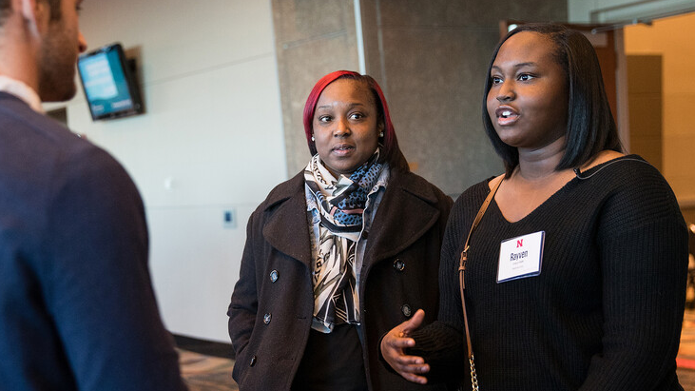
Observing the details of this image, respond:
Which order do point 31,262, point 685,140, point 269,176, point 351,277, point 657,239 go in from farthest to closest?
1. point 685,140
2. point 269,176
3. point 351,277
4. point 657,239
5. point 31,262

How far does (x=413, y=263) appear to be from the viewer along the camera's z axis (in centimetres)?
222

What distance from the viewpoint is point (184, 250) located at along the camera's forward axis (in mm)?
7636

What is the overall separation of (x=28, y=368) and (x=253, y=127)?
5.85m

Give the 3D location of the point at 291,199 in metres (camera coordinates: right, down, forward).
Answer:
(-0.16, 0.01, 2.38)

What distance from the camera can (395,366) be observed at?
1.75m

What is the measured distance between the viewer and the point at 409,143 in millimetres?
6073

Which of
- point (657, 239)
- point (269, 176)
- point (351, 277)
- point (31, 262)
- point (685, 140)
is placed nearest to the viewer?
point (31, 262)

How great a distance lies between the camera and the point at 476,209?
1.83 m

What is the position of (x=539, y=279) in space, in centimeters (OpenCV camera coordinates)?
(35, 15, 158)

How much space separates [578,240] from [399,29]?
461 centimetres

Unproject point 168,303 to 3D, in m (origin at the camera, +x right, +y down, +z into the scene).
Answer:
(-1.70, 1.02, 7.96)

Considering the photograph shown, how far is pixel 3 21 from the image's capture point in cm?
103

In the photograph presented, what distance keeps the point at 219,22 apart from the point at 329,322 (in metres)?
5.16

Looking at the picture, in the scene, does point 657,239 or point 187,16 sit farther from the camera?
point 187,16

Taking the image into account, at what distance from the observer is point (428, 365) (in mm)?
1717

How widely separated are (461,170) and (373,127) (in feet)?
13.4

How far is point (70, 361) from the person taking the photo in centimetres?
95

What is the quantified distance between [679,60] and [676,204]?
10.2 m

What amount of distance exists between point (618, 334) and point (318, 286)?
0.91 meters

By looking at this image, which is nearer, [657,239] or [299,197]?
[657,239]

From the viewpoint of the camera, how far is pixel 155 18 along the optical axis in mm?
7595

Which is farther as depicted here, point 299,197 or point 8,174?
point 299,197
